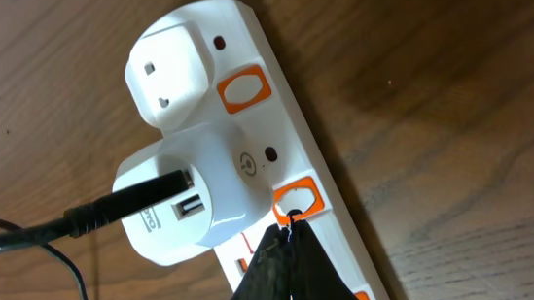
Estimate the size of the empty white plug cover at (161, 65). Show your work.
Actual size ≈ 4.4 cm
Endpoints: (149, 36), (185, 119)
Size in pixels = √((185 − 149)² + (119 − 36)²) = 90 px
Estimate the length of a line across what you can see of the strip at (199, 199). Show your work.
Actual size ≈ 9.3 cm
Endpoints: (126, 234), (316, 145)
Size in pixels = √((316 − 126)² + (234 − 145)²) = 210 px
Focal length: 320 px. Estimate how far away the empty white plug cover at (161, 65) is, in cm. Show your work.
Depth = focal length × actual size ÷ size in pixels = 320 × 4.4 ÷ 90 = 15.6 cm
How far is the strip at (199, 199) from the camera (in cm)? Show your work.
Depth = focal length × actual size ÷ size in pixels = 320 × 9.3 ÷ 210 = 14.2 cm
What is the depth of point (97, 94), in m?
0.22
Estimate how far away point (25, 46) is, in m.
0.25
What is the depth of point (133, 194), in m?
0.10
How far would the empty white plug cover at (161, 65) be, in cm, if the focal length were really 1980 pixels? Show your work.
Depth = focal length × actual size ÷ size in pixels = 1980 × 4.4 ÷ 90 = 96.8 cm
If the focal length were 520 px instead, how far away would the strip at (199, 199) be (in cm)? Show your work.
Depth = focal length × actual size ÷ size in pixels = 520 × 9.3 ÷ 210 = 23.0 cm
